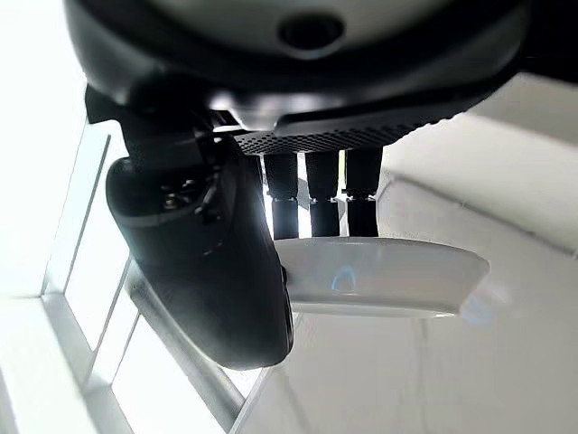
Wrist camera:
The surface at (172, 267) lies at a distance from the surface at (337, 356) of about seventy-nine centimetres.
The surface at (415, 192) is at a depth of seventy-one centimetres.
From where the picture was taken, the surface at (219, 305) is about seven centimetres away.
